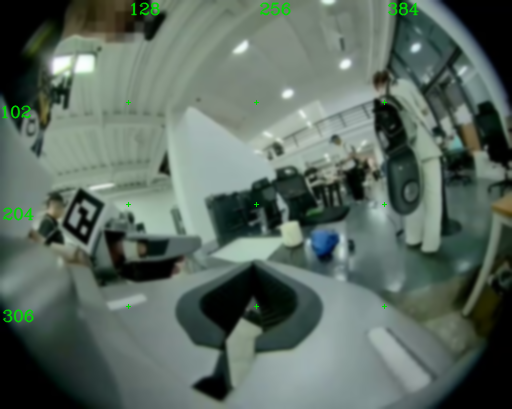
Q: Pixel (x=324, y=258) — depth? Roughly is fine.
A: about 342 millimetres
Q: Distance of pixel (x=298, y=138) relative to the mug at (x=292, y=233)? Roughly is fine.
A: about 6578 millimetres
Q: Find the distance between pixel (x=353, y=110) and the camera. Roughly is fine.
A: about 3685 millimetres
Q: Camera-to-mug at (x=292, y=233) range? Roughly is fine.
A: about 489 millimetres
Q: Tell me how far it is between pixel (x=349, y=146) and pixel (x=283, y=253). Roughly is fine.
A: about 3133 millimetres
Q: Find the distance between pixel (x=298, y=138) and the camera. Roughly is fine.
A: about 5673 millimetres
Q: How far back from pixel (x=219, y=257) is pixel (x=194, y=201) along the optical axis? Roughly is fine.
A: about 708 millimetres
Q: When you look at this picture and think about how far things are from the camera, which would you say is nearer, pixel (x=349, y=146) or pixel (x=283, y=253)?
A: pixel (x=283, y=253)
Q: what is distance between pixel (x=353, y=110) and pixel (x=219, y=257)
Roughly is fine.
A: about 7069 millimetres
